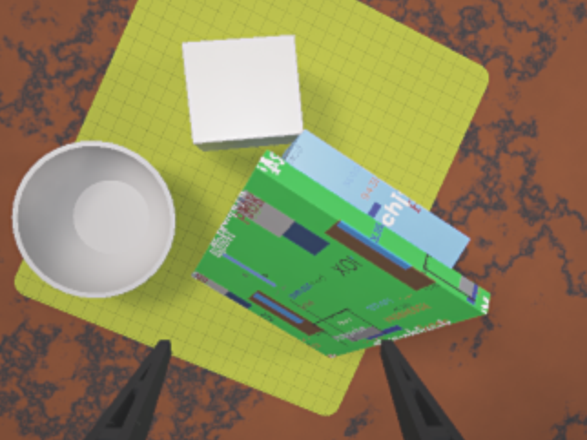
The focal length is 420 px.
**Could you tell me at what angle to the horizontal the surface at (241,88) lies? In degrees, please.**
0

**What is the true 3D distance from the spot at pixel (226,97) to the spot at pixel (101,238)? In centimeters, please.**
14

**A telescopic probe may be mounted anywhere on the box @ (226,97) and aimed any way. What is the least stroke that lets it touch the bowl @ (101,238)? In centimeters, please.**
3

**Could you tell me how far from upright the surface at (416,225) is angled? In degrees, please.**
90

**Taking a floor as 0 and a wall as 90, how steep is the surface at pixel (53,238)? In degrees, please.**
52

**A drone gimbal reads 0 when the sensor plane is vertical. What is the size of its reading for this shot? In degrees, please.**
83

